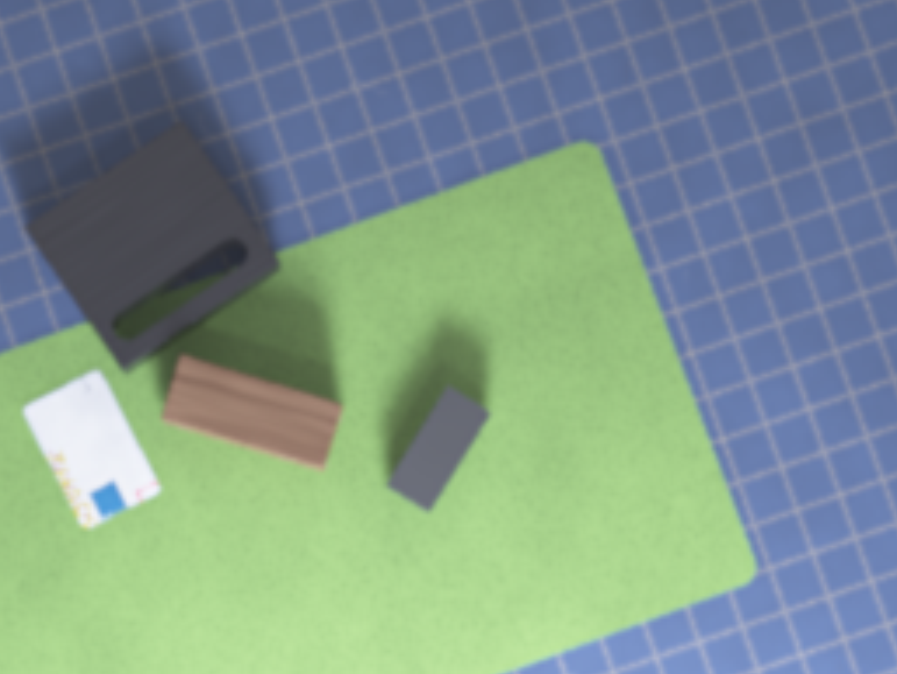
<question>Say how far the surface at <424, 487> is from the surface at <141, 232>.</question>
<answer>24 cm</answer>
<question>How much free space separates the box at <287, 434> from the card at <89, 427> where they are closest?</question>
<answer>2 cm</answer>
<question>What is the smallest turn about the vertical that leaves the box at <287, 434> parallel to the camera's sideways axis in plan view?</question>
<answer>17°</answer>
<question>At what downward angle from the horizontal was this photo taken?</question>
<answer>81°</answer>
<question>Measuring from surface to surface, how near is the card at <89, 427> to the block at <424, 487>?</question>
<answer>14 cm</answer>
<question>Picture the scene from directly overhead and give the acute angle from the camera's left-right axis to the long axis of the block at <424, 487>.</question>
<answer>58°</answer>
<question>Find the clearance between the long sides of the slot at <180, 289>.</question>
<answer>2 cm</answer>
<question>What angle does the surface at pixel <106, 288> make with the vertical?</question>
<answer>89°</answer>
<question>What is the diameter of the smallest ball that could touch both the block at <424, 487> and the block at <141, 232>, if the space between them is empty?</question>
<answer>13 cm</answer>
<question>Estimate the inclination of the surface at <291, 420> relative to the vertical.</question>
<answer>90°</answer>
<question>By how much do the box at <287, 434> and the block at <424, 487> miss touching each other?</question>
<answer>4 cm</answer>
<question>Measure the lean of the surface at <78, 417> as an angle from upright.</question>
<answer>90°</answer>
